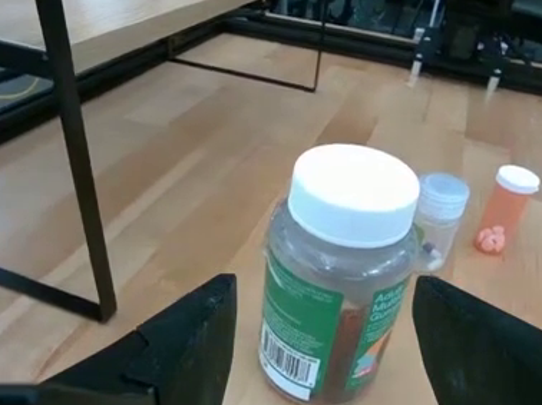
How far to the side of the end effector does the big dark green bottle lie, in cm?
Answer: 1.1cm to the right.
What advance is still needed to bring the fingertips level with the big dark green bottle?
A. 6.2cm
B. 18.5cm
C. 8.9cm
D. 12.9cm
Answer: A. 6.2cm
